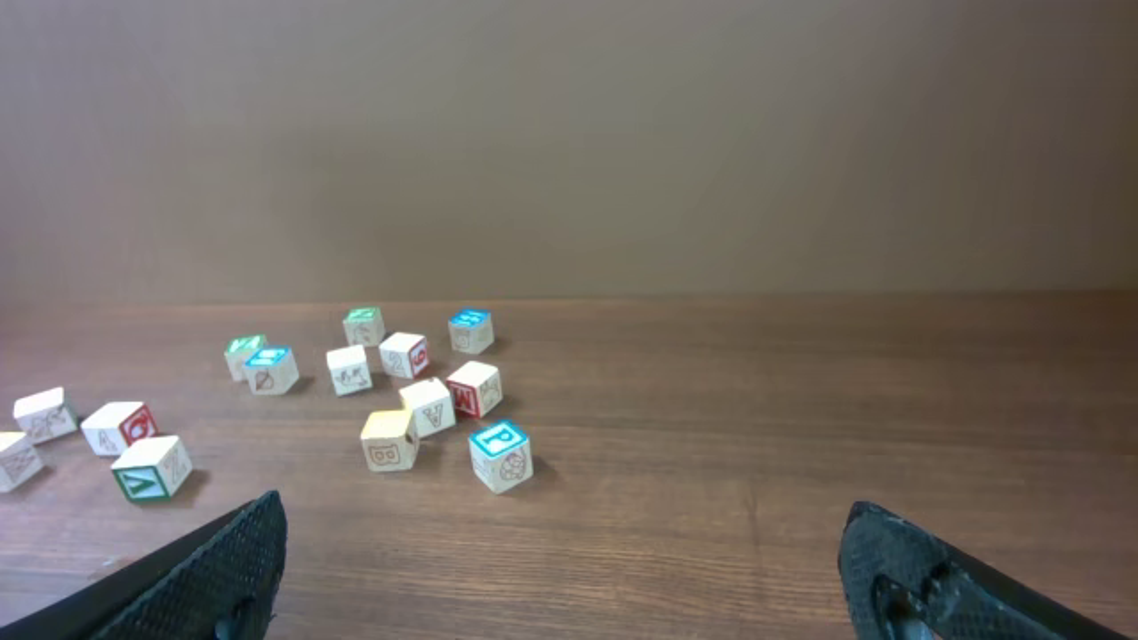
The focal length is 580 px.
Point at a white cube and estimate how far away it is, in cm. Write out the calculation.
Pixel: (41, 411)
Edges: (37, 395), (52, 439)
Size in the image = √((52 − 37)² + (439 − 395)²) = 46 px
Physical size ≈ 3.7 cm
Distance = focal length × physical size ÷ size in the image = 580 × 3.7 ÷ 46 = 46.7 cm
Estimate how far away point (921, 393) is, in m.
0.436
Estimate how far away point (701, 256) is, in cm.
60.6
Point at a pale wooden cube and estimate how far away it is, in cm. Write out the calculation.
Pixel: (152, 470)
Edges: (138, 441), (167, 498)
Size in the image = √((167 − 138)² + (498 − 441)²) = 64 px
Physical size ≈ 4.5 cm
Distance = focal length × physical size ÷ size in the image = 580 × 4.5 ÷ 64 = 40.8 cm
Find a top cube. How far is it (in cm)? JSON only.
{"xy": [472, 326], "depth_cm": 52.8}
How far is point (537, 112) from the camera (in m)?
0.559
